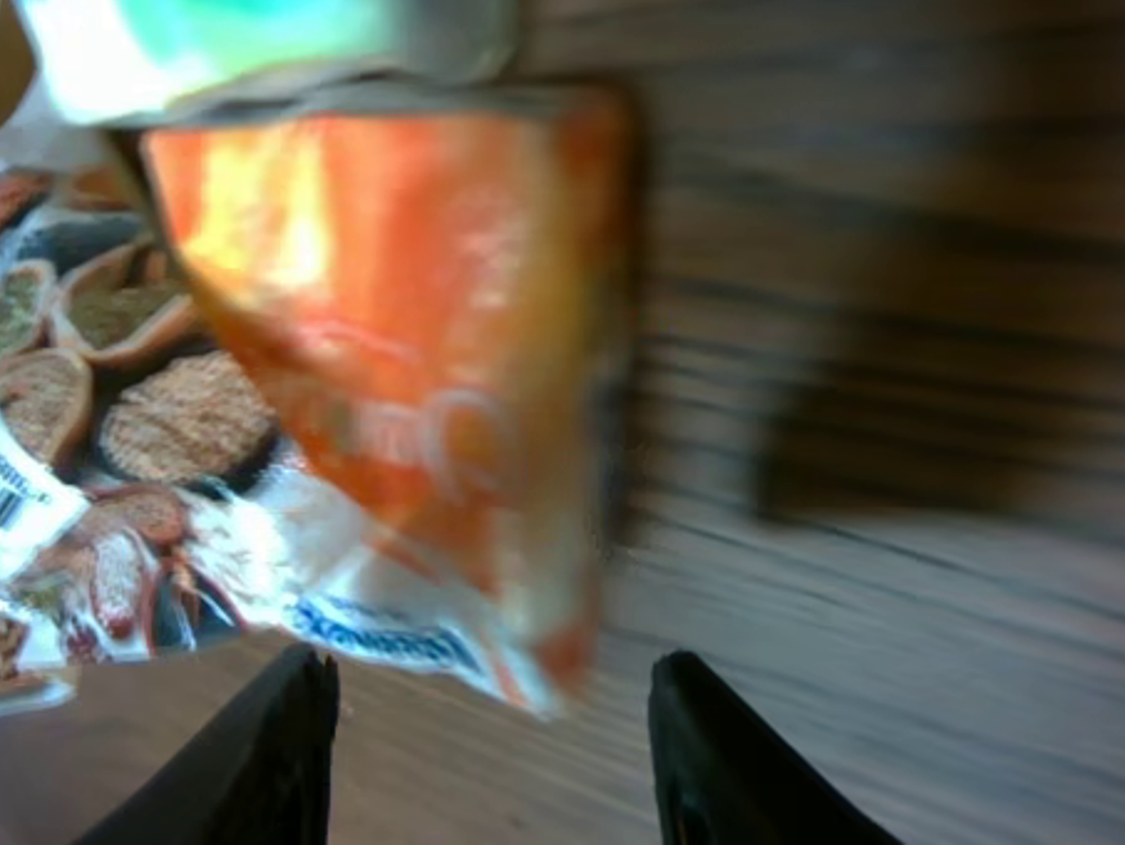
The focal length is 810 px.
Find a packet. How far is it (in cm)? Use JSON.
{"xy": [175, 33], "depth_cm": 7.6}
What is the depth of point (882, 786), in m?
0.115
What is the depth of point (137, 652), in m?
0.116
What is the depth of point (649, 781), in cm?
13.7
